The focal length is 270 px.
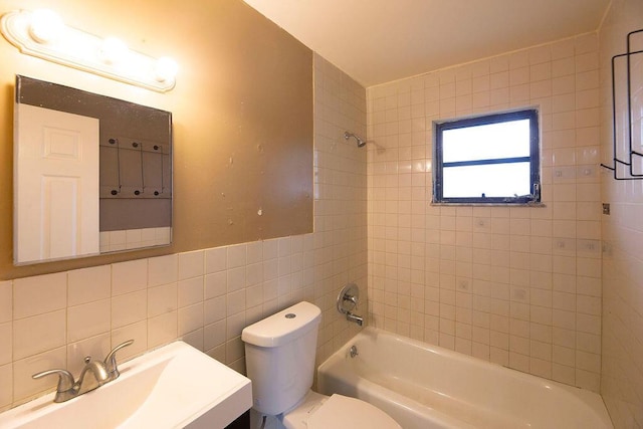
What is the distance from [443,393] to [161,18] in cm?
273

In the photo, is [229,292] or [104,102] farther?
[229,292]

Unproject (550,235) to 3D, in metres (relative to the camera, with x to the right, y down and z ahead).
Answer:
(1.47, 0.14, 1.74)

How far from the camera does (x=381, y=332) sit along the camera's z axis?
2.30 m

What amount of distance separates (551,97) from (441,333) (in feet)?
5.88

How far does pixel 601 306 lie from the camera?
1612 mm

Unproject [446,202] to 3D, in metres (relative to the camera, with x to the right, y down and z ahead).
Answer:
(0.98, -0.09, 2.11)

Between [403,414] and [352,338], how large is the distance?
738 mm

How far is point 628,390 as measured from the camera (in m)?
1.21

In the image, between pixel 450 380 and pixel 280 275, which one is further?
pixel 450 380

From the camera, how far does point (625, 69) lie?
1197 mm

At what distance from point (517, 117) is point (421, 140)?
0.64 metres

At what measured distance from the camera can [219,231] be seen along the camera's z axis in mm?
1251

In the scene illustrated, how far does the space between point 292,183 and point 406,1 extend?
1109mm

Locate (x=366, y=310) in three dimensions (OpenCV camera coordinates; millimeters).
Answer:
(400, 862, 2412)

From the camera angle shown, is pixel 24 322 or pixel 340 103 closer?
pixel 24 322

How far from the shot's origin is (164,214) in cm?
104

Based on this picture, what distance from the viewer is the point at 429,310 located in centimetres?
215

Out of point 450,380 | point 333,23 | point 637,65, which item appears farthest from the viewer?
point 450,380

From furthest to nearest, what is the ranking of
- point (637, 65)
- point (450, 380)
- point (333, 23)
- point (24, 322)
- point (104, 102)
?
1. point (450, 380)
2. point (333, 23)
3. point (637, 65)
4. point (104, 102)
5. point (24, 322)

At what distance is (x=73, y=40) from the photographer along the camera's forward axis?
833 mm

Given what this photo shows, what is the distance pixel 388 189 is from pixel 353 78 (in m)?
0.95

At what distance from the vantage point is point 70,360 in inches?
33.1
